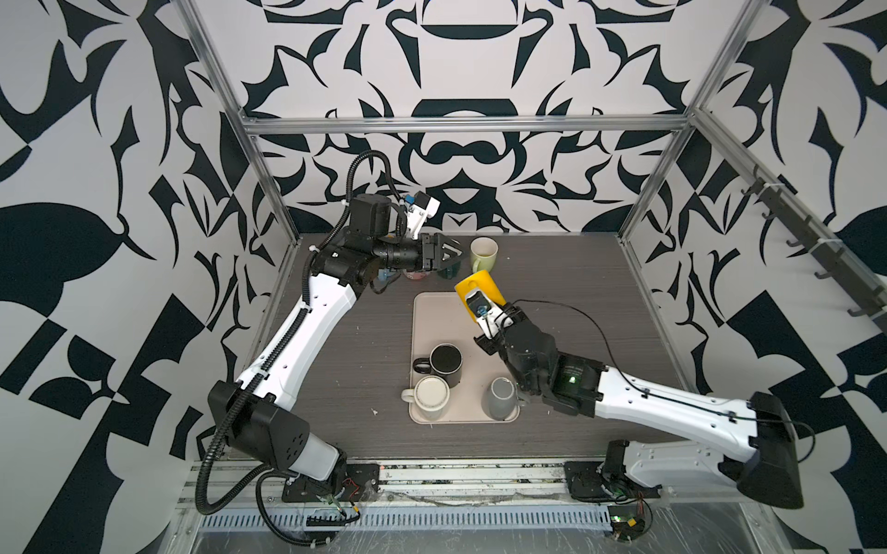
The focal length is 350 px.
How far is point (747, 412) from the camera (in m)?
0.435
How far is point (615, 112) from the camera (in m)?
0.952
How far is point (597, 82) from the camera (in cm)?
88.8
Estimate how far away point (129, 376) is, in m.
0.618
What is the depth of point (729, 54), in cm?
81.0
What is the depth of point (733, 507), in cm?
73.5
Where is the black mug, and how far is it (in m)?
(443, 360), 0.842 m
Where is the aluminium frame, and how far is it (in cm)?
(248, 126), 94.9 cm
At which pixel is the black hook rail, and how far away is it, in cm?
(838, 263), 55.8 cm
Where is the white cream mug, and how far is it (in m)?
(431, 394), 0.803 m
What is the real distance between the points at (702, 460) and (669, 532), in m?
0.319
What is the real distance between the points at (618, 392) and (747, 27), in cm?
86.2
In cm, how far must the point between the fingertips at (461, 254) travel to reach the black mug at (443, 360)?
29.7
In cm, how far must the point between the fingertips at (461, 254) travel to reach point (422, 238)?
11.1
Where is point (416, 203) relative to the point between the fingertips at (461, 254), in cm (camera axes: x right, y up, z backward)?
-8.5, 9.0, 4.6
